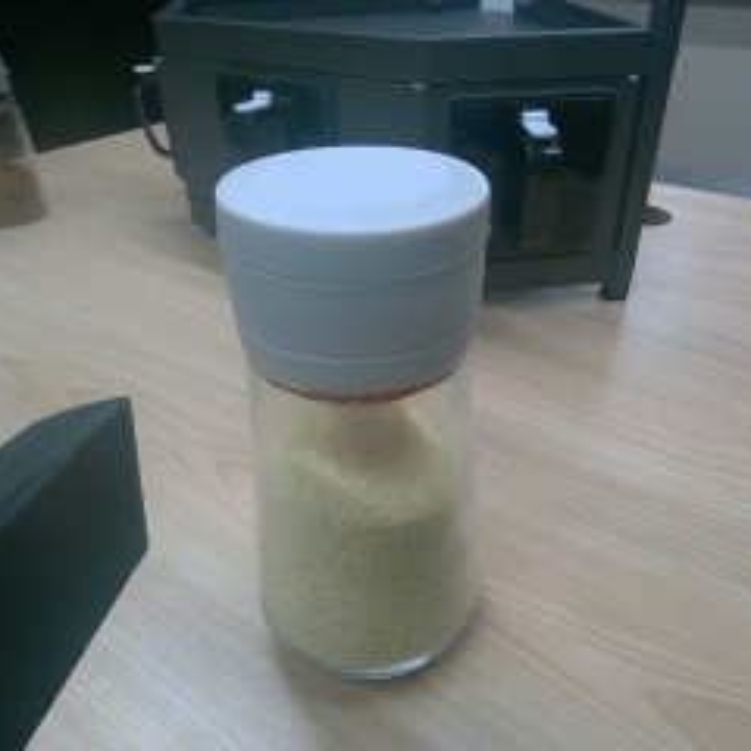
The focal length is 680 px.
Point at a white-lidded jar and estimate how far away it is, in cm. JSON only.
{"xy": [352, 220], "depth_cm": 15.4}
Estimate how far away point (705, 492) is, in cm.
30.9
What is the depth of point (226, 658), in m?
0.24
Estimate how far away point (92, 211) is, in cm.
64.4
